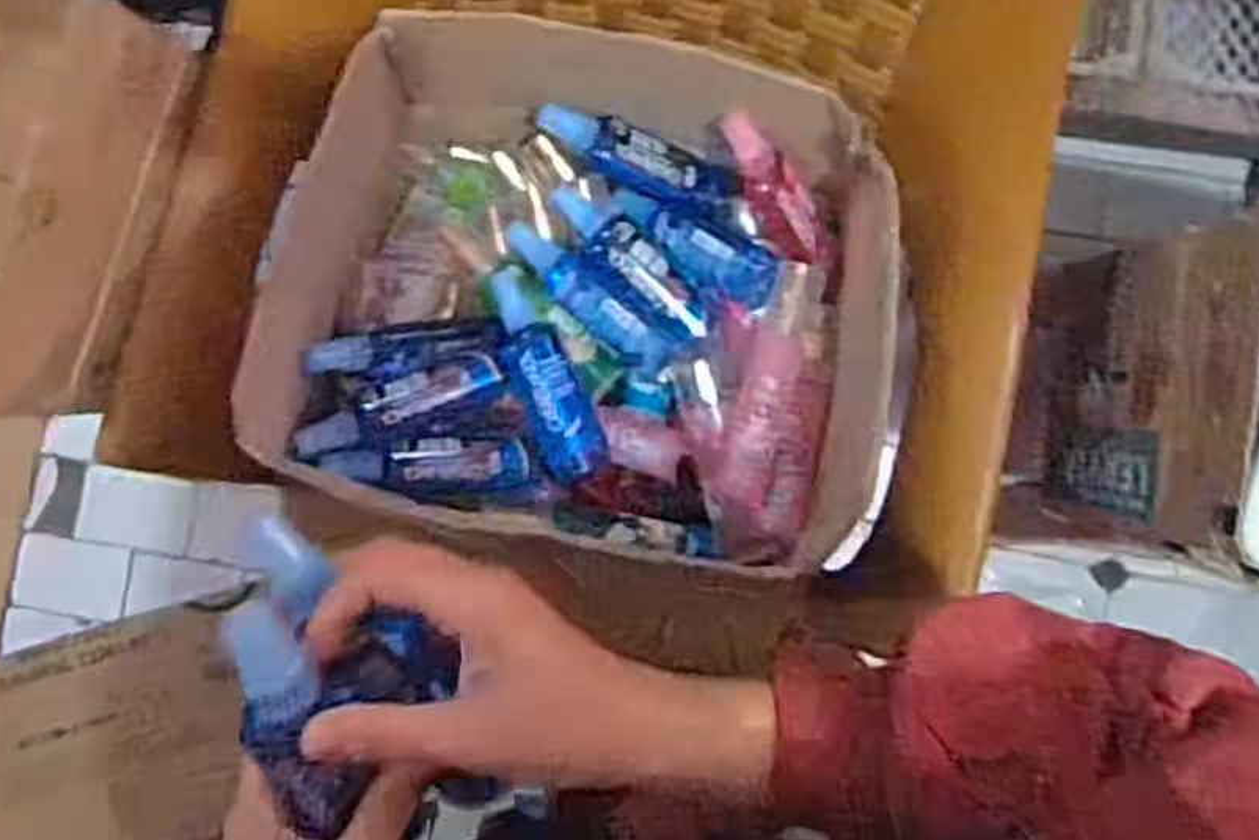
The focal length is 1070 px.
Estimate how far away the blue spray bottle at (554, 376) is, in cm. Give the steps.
Edges: (505, 265), (583, 482)
True size ≈ 15.6 cm
Size in the image = √((583 − 505)² + (482 − 265)²) = 231 px
Distance from the camera = focal length × true size ÷ size in the image = 1070 × 15.6 ÷ 231 = 72.3 cm
